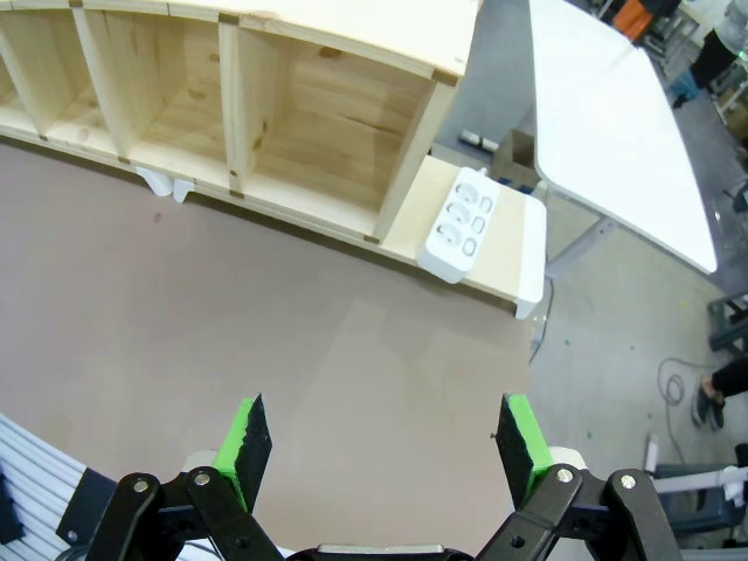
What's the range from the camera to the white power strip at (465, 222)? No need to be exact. 22 inches.
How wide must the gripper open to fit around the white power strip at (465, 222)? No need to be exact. 3 inches.
